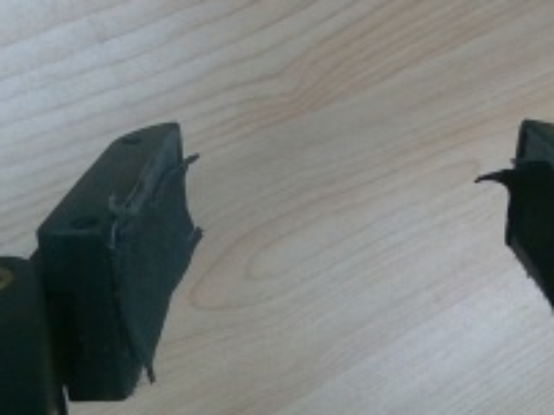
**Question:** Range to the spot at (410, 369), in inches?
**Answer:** Looks like 8.6 inches.

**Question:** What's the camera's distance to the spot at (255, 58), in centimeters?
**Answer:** Roughly 22.4 centimeters from the viewpoint.

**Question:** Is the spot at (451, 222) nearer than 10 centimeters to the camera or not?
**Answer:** no

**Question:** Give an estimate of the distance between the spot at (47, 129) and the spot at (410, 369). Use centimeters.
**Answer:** Estimated: 15.5 centimeters.

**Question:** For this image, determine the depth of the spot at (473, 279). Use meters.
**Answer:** The depth is 0.227 meters.

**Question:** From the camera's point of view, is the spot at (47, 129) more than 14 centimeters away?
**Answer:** yes

